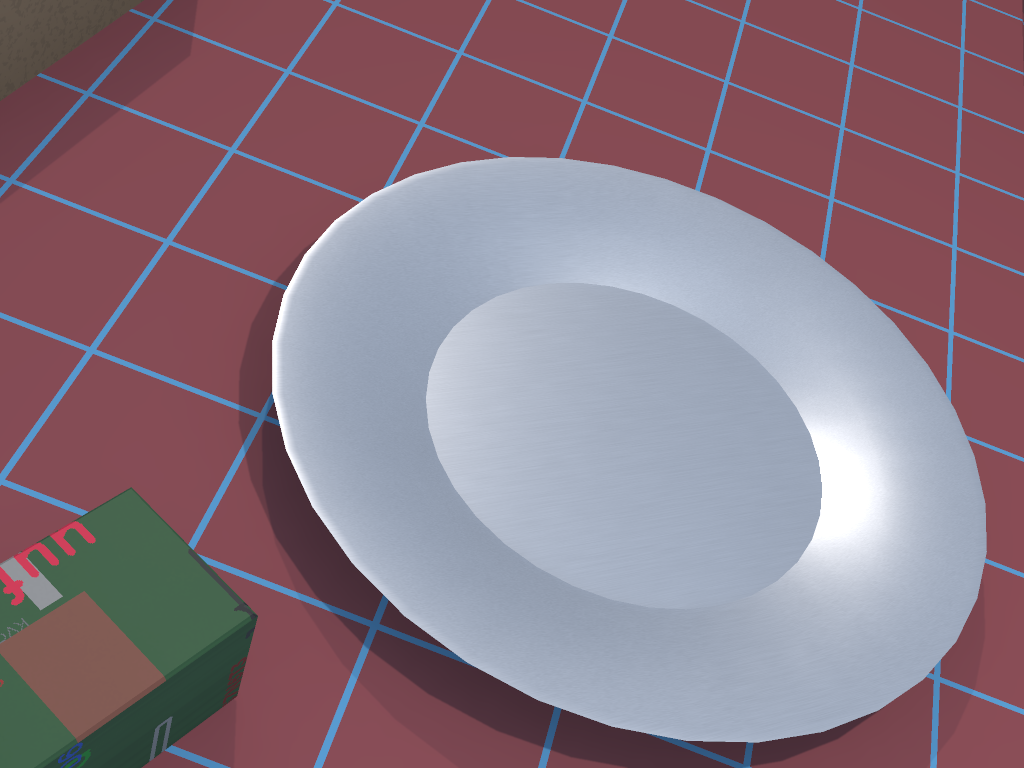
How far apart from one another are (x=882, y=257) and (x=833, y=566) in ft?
0.537

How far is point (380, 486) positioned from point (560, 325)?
0.330ft

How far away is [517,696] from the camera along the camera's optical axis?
36.0cm

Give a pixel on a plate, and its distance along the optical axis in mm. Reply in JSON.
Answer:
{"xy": [629, 449], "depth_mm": 423}

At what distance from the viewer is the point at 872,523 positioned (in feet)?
1.387

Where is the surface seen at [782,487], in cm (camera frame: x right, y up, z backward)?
(8.3, -3.2, -43.0)

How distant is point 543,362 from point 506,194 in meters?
0.067

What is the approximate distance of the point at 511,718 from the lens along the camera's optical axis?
1.167 feet

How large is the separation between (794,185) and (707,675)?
24.4 centimetres

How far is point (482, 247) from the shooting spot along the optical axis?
457mm

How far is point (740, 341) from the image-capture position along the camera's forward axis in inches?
18.47

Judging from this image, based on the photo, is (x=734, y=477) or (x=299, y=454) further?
(x=734, y=477)

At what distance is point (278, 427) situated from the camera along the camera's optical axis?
39.7cm

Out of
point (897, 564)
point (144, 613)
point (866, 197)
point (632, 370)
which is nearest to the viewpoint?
point (144, 613)

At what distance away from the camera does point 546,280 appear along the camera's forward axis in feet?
1.519

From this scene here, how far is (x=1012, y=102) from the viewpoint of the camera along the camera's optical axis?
63.6 centimetres

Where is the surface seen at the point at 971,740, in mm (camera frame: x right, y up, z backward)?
(128, -99, -391)

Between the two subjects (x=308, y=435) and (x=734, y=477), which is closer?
(x=308, y=435)
